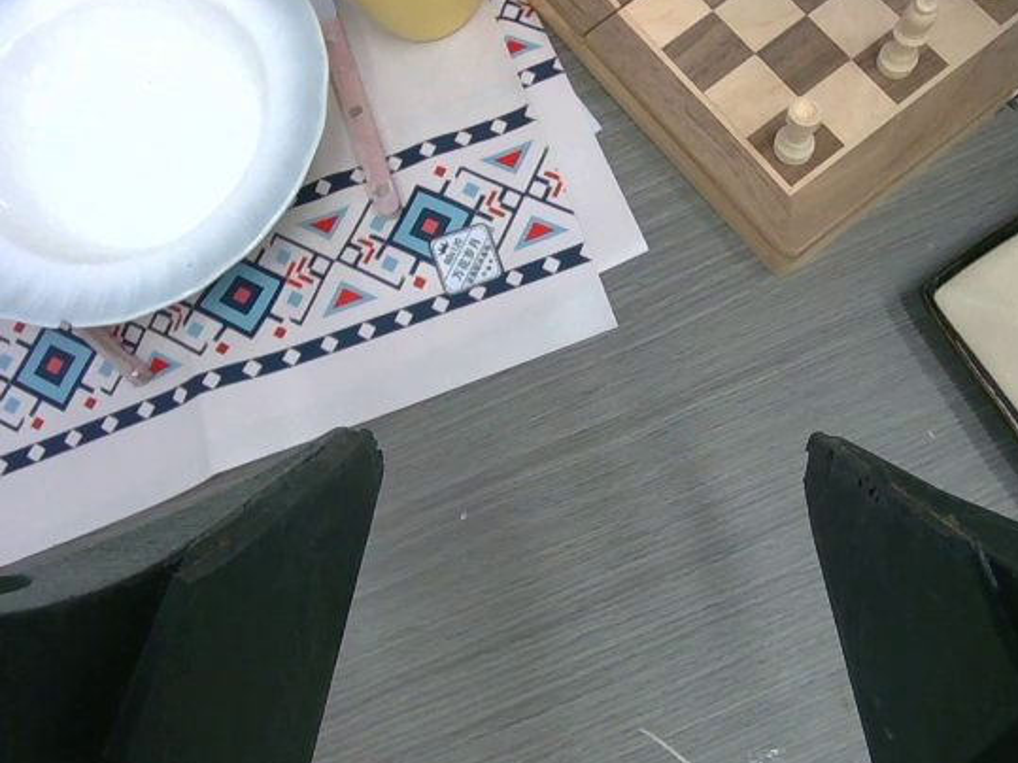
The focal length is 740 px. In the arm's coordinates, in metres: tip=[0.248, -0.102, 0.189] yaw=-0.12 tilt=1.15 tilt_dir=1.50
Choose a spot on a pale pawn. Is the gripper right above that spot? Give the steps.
Pale pawn: pixel (899, 51)
Spot straight below the gripper: (631, 507)
Error right in the picture ~ 0.119 m
Error up in the picture ~ 0.189 m
Picture right, in the arm's axes = (cos(yaw), sin(yaw)) = (cos(-0.12), sin(-0.12)) = (0.993, -0.120)
Picture up, in the arm's axes = (-sin(yaw), cos(yaw)) = (0.120, 0.993)
Move = error right * picture right + error up * picture up = 0.119 * (0.993, -0.120) + 0.189 * (0.120, 0.993) = (0.141, 0.173) m
Target = tip + move = (0.248, -0.102) + (0.141, 0.173) = (0.389, 0.071) m
Distance to move = sqrt(0.141**2 + 0.173**2) = 0.223 m
Lined up (within 0.02 m)? 0.223 >= 0.02, so no
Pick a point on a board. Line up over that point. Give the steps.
Board: pixel (714, 12)
Spot straight below the gripper: (631, 507)
Error right in the picture ~ 0.042 m
Error up in the picture ~ 0.221 m
Picture right, in the arm's axes = (cos(yaw), sin(yaw)) = (cos(-0.12), sin(-0.12)) = (0.993, -0.120)
Picture up, in the arm's axes = (-sin(yaw), cos(yaw)) = (0.120, 0.993)
Move = error right * picture right + error up * picture up = 0.042 * (0.993, -0.120) + 0.221 * (0.120, 0.993) = (0.068, 0.214) m
Target = tip + move = (0.248, -0.102) + (0.068, 0.214) = (0.316, 0.112) m
Distance to move = sqrt(0.068**2 + 0.214**2) = 0.225 m
Lined up already (within 0.02 m)? 0.225 >= 0.02, so no
